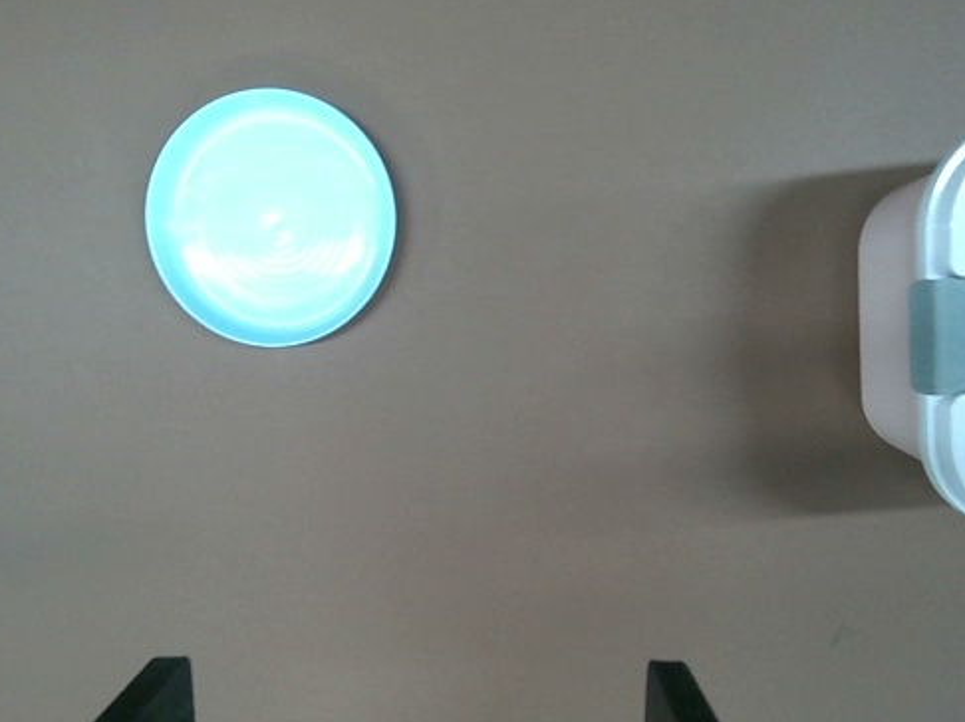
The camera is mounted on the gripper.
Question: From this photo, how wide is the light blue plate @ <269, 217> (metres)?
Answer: Best guess: 0.185 metres.

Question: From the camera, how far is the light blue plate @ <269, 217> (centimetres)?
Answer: 57.4 centimetres or so.

